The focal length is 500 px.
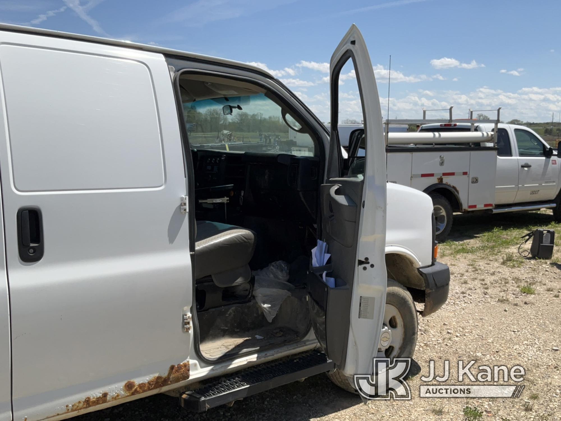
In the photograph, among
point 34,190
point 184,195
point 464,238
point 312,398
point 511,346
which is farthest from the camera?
point 464,238

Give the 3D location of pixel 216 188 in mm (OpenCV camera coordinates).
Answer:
(-593, -203, 4691)

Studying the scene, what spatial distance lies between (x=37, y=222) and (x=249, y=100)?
2.12 meters

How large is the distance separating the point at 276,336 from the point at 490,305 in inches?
125

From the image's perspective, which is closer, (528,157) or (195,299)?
(195,299)

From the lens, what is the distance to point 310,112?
3494 mm

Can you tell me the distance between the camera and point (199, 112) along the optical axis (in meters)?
4.18

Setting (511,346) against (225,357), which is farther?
(511,346)

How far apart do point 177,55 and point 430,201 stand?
230 centimetres

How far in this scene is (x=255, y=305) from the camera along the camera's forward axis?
3.47 metres

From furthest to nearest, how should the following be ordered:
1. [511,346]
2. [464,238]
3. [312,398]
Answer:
[464,238] → [511,346] → [312,398]

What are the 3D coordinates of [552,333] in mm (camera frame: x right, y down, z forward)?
(2543, 1153, 4699)

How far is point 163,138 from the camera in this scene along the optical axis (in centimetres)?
256

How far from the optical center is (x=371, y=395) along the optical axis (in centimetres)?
361

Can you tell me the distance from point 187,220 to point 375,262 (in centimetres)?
111

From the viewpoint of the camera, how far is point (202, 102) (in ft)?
13.6

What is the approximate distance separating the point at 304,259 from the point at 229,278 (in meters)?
1.00

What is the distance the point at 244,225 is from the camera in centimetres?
470

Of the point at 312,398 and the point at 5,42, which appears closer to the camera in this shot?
the point at 5,42

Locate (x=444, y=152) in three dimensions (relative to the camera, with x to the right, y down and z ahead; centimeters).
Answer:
(277, -98, 848)

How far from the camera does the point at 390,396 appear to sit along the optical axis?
144 inches

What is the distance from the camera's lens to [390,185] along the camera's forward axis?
142 inches

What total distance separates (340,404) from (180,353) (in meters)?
1.43
